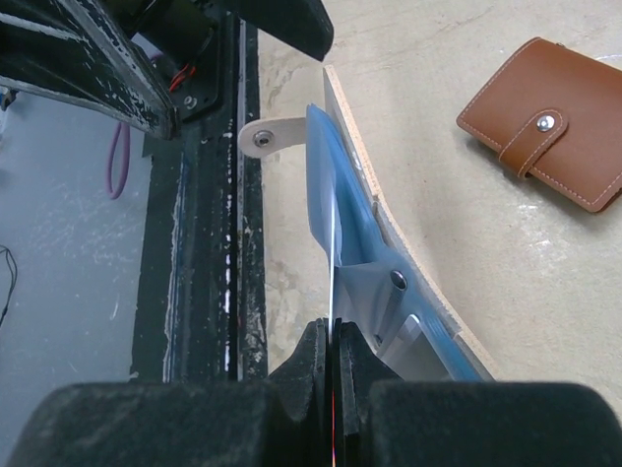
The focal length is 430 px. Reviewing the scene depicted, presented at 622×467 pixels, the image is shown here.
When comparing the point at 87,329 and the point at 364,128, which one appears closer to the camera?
the point at 364,128

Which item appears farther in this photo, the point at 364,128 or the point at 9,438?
the point at 9,438

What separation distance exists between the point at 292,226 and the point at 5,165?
23.75 inches

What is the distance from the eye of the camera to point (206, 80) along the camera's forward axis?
0.46m

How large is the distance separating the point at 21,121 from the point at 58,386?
49.8cm

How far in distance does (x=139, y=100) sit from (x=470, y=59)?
0.25 metres

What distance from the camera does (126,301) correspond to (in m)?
0.42

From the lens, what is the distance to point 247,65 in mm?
450

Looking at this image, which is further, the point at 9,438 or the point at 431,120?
the point at 9,438

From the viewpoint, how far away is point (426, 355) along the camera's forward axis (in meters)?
0.12

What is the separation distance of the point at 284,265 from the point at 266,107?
16.4cm

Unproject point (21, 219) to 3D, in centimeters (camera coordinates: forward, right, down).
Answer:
(61.0, -39.7, -2.0)

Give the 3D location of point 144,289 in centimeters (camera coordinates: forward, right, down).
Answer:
(41.2, -15.6, 5.2)

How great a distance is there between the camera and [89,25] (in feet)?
0.43

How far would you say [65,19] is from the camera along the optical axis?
136 mm

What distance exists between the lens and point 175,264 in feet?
1.31

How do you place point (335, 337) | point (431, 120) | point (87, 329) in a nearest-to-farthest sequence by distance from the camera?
point (335, 337) → point (431, 120) → point (87, 329)

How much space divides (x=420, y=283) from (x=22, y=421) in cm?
50.4

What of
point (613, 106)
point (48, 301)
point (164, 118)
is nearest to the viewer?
point (164, 118)

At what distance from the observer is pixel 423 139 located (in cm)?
30.3

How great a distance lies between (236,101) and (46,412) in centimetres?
43.6

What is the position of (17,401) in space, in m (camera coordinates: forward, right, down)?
(0.469, -0.311, 0.178)

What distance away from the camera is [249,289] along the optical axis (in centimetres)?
35.1
